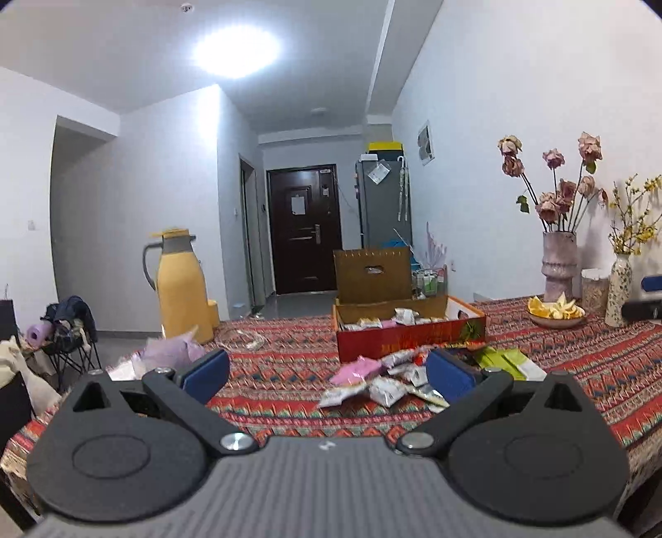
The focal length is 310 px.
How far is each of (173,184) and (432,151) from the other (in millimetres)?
2502

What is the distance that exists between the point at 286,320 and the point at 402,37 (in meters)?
2.330

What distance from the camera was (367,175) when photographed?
127.26 inches

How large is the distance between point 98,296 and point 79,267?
0.476 m

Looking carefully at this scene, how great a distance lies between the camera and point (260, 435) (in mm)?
371

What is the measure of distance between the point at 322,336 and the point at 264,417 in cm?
37.0

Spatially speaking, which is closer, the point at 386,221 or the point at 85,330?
the point at 85,330

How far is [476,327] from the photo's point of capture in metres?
0.595

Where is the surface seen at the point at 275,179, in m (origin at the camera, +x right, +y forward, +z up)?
(-0.896, 4.944, 1.609)

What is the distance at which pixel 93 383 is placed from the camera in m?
0.072

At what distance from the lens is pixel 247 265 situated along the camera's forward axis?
389.2 cm

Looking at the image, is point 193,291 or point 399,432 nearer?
point 399,432

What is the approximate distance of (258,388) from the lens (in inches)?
20.02

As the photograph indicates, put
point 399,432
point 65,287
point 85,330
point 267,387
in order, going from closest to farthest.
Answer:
point 399,432 < point 267,387 < point 85,330 < point 65,287

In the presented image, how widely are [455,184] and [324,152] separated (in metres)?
3.406

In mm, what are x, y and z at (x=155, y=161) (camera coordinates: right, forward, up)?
(-1854, 2765, 1219)

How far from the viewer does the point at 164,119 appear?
2709 millimetres

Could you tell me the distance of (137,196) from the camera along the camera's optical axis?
9.228 ft

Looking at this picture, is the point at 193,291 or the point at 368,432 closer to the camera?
the point at 368,432

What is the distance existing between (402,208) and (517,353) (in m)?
2.947

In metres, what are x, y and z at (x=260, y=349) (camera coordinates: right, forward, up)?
(-0.163, 0.707, -0.174)

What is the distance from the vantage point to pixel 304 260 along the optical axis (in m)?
5.119

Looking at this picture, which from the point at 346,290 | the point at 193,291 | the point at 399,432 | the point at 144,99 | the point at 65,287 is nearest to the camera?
the point at 399,432
